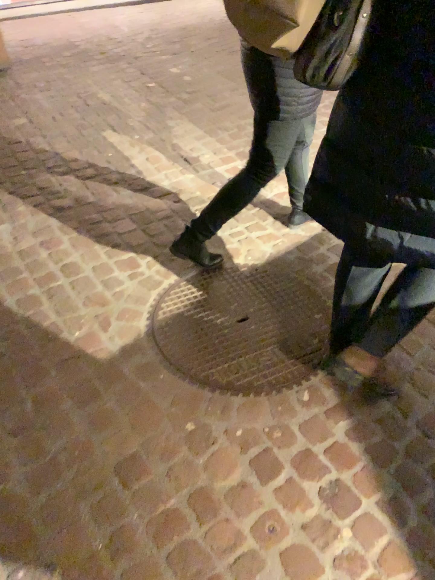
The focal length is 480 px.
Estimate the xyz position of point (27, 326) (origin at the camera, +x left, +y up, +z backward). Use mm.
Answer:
(698, -156, -1785)

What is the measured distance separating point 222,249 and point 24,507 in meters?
1.31

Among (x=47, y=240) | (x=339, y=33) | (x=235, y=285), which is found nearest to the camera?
(x=339, y=33)

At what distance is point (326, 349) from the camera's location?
1.74 m

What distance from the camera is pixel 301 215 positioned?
2266 mm

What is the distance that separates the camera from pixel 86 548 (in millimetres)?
1204

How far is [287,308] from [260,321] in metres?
0.14

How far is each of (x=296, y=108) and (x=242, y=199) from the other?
0.40 m

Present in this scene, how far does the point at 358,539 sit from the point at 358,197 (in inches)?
33.8

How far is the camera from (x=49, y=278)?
78.8 inches

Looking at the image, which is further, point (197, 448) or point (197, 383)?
point (197, 383)

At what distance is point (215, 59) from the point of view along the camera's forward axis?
14.1 ft

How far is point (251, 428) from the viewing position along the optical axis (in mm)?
1485

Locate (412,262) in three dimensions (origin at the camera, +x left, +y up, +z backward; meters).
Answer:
(-0.49, 0.05, -1.20)

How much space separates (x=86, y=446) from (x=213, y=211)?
0.98m

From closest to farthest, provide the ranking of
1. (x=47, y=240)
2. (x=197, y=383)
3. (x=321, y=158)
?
(x=321, y=158) < (x=197, y=383) < (x=47, y=240)

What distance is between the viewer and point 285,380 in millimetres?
1640

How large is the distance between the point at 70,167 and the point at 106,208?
0.48 m

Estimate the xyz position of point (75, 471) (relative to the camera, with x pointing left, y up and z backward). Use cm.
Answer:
(40, -53, -136)

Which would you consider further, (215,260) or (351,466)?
(215,260)

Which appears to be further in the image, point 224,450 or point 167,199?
point 167,199

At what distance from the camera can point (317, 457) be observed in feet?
4.62

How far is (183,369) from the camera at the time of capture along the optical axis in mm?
1667
